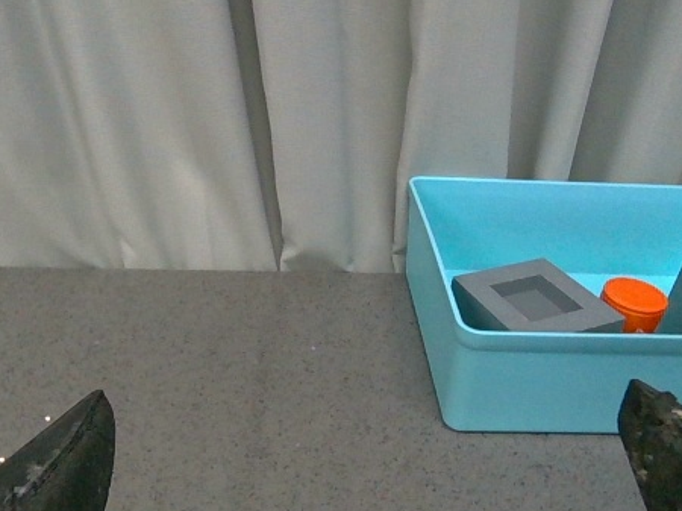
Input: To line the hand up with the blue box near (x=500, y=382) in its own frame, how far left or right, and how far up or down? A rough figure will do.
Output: 13 cm right; 19 cm down
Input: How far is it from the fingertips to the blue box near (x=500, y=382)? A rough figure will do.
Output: 34 cm
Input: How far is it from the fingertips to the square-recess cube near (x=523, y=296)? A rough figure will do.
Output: 40 cm
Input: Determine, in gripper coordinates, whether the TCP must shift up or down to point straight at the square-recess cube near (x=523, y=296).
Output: down
